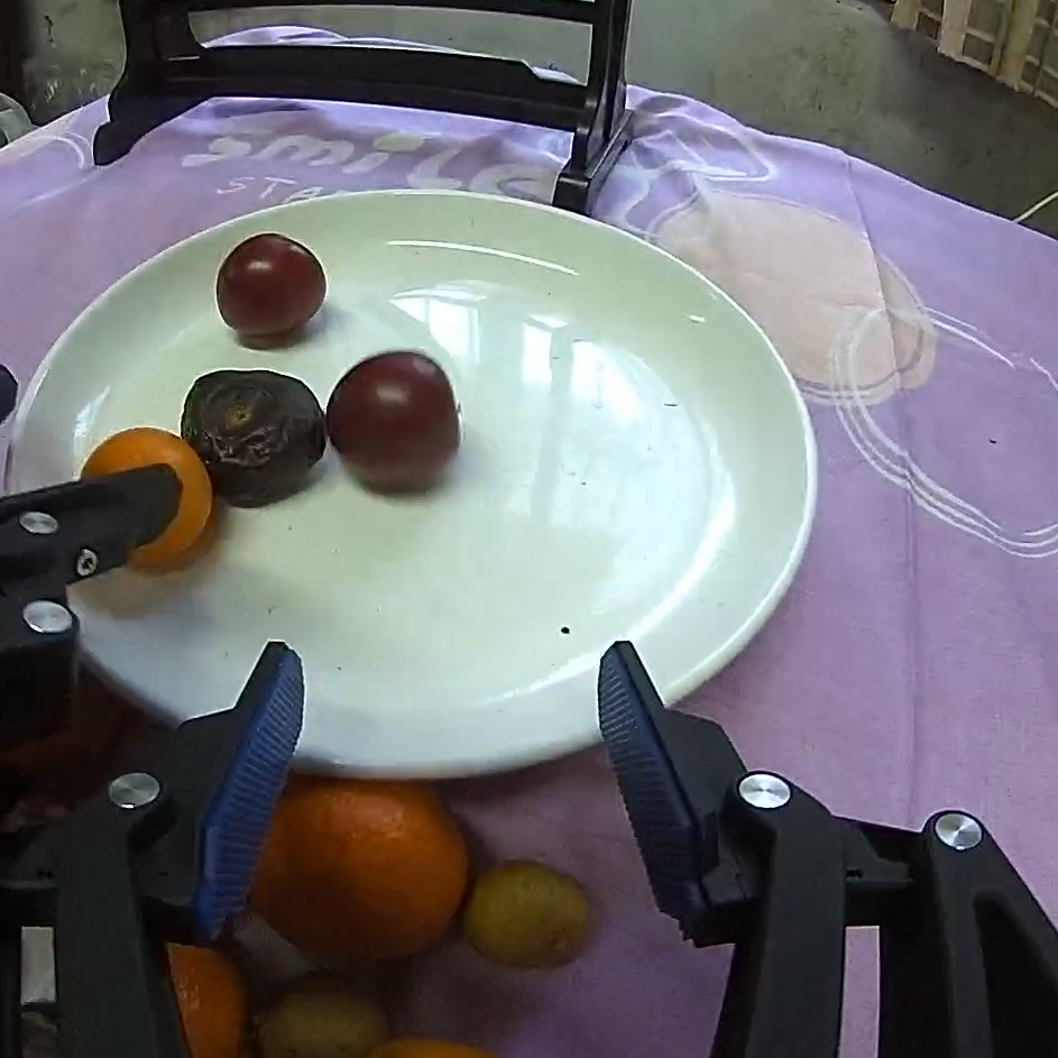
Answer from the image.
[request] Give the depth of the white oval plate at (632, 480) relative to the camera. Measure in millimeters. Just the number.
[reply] 215
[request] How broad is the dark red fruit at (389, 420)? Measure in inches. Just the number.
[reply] 1.5
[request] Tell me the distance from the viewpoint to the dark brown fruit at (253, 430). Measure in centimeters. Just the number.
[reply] 19.6
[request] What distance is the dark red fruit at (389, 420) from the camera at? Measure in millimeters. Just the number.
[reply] 188
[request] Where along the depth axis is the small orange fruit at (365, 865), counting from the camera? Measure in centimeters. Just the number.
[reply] 11.2
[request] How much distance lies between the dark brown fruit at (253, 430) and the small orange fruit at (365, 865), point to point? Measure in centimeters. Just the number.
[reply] 12.7
